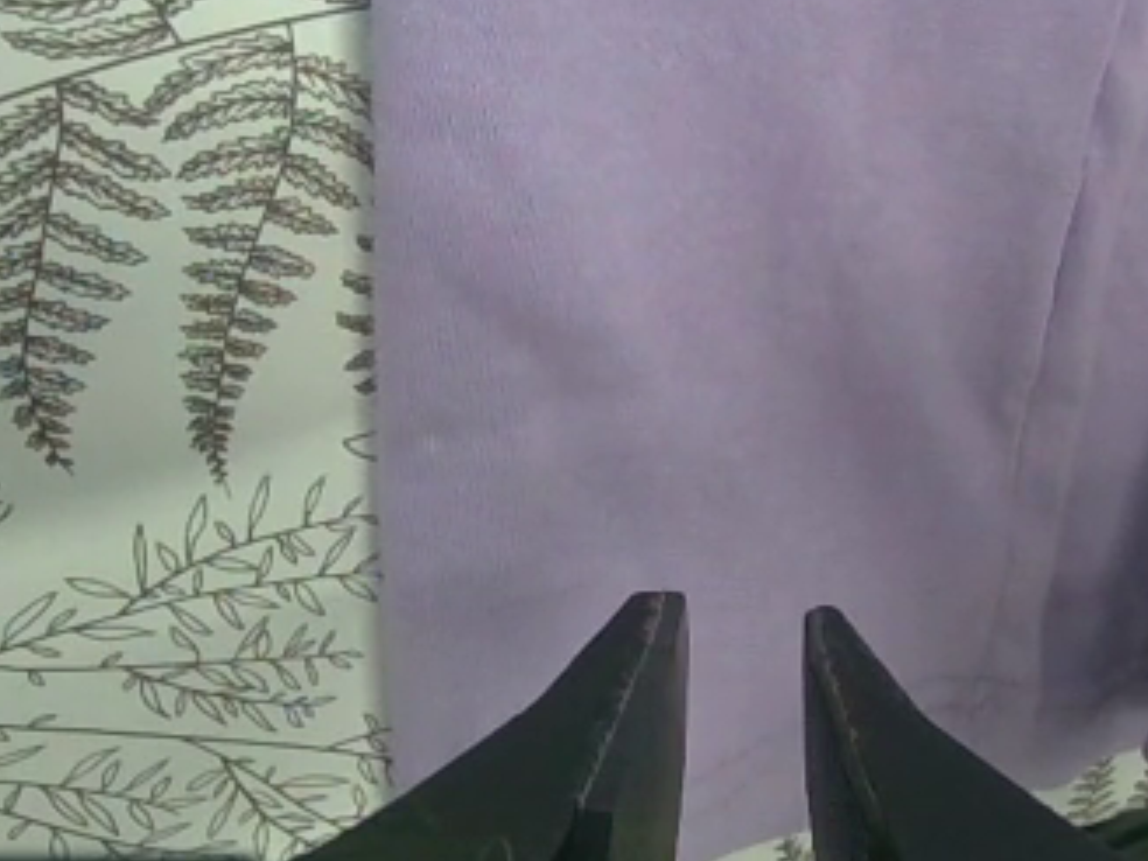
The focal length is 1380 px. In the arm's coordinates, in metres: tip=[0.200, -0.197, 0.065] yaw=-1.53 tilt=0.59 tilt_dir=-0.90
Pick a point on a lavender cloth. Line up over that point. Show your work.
Lavender cloth: at (1034, 106)
Going straight down, the gripper lands at: (561, 421)
Offset right in the picture ≈ 0.074 m
Offset up in the picture ≈ 0.033 m
Picture right, in the arm's axes = (cos(yaw), sin(yaw)) = (cos(-1.53), sin(-1.53)) = (0.041, -0.999)
Picture up, in the arm's axes = (-sin(yaw), cos(yaw)) = (0.999, 0.041)
Move = offset right · picture right + offset up · picture up = 0.074 · (0.041, -0.999) + 0.033 · (0.999, 0.041) = (0.036, -0.073) m
Goal = tip + move = (0.200, -0.197) + (0.036, -0.073) = (0.236, -0.270) m
Distance to move = √(0.036² + (-0.073)²) = 0.081 m
Lined up before the move (within 0.02 m)? 0.081 ≥ 0.02, so no
